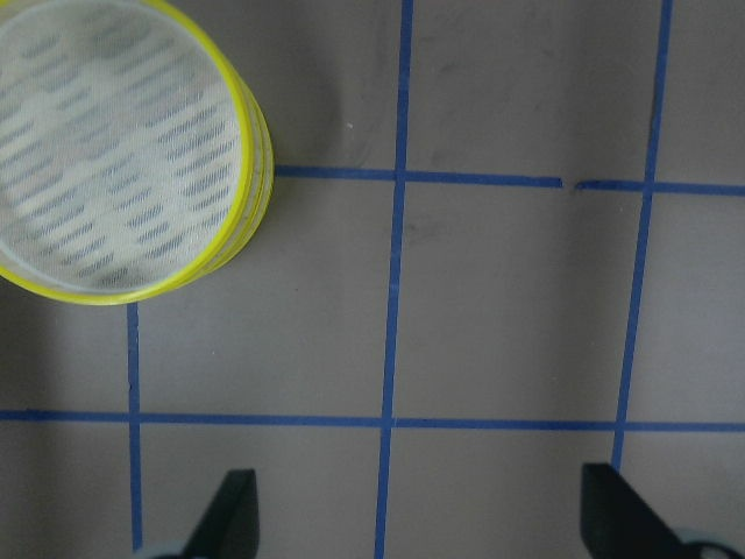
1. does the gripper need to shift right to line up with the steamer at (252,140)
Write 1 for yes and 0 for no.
0
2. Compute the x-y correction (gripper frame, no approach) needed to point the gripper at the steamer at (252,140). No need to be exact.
10 centimetres to the left, 13 centimetres up
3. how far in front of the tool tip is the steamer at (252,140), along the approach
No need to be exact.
approx. 22 centimetres
